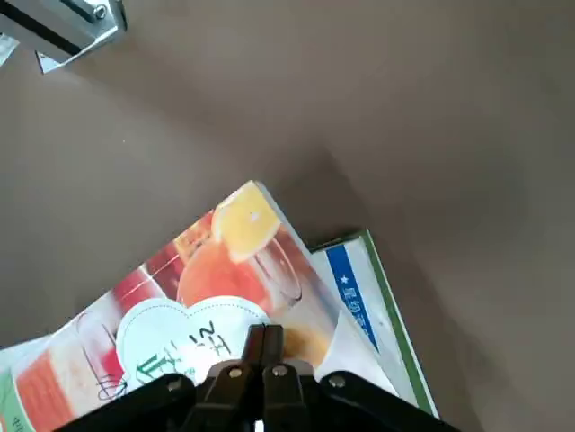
In this image, the depth of the surface at 550,292 is roughly 17.8 cm.
The extra depth of the surface at 37,84 over the surface at 493,40 is 9.2 cm.
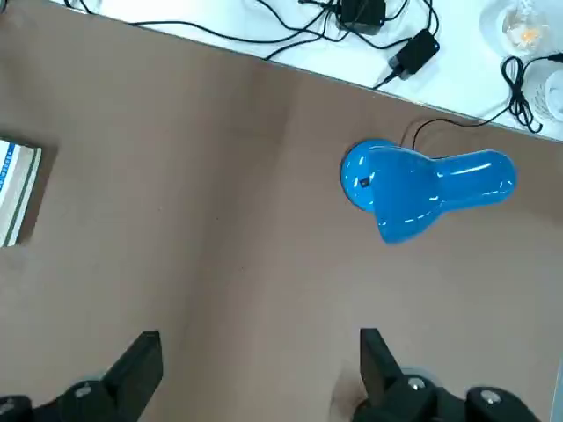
In this image, the depth of the surface at 143,62 is roughly 60.0 cm.
